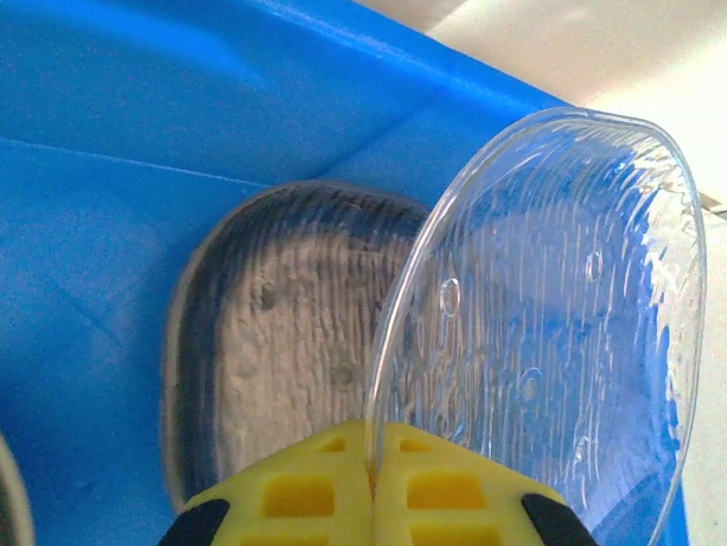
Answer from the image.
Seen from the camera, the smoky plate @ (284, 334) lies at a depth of 0.174 meters.
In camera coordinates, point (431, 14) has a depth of 0.249 meters.
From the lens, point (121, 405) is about 0.151 meters away.
